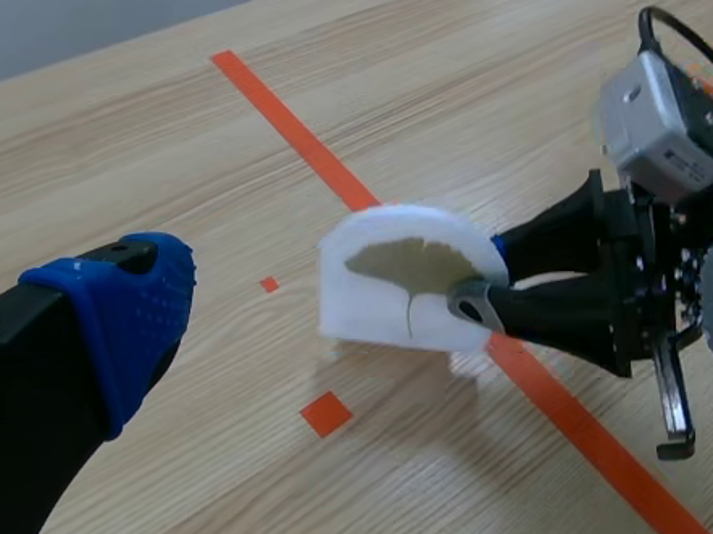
From the surface at (563, 458), how far is the surface at (89, 491)? -> 228 mm
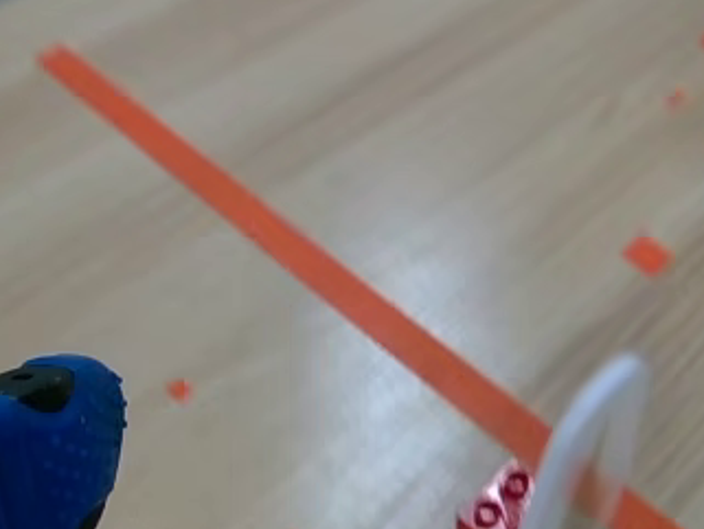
From the surface at (277, 218), how far is the surface at (347, 286)? -> 54 mm
